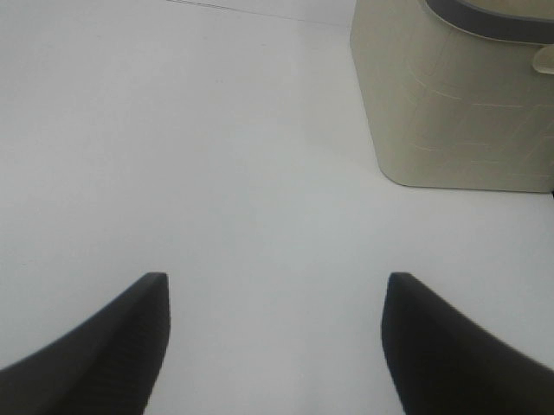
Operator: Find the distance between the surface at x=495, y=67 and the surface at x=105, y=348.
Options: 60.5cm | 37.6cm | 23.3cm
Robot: 37.6cm
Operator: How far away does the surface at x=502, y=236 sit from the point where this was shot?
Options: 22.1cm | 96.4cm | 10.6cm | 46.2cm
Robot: 46.2cm
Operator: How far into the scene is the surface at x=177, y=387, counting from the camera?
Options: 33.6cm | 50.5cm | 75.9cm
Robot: 33.6cm
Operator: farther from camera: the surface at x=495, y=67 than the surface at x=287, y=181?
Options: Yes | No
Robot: No
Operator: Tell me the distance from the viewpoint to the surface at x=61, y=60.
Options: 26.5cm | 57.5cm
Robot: 57.5cm
